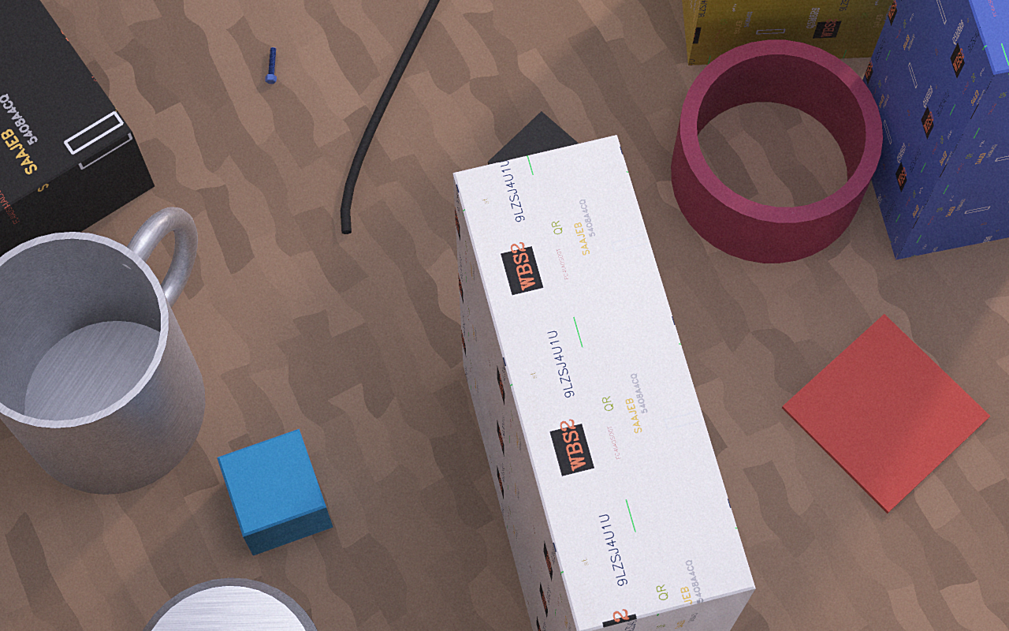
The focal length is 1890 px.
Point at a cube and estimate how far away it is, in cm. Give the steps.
Pixel: (274, 492)
Edge pixels: (257, 443), (291, 541)
Apparent size = √((291 - 257)² + (541 - 443)²) = 104 px
Physical size ≈ 4.7 cm
Depth = focal length × physical size / apparent size = 1890 × 4.7 / 104 = 85.4 cm
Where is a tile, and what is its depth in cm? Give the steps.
Pixel: (885, 412)
Edge pixels: (834, 360), (938, 464)
Apparent size = √((938 - 834)² + (464 - 360)²) = 147 px
Physical size ≈ 6.5 cm
Depth = focal length × physical size / apparent size = 1890 × 6.5 / 147 = 83.6 cm
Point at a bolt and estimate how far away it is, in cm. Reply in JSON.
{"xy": [270, 74], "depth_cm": 90.5}
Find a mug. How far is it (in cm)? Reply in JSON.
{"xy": [98, 354], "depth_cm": 85.7}
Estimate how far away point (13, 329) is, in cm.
81.1
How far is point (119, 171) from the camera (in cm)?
85.6
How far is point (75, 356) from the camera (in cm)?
85.7
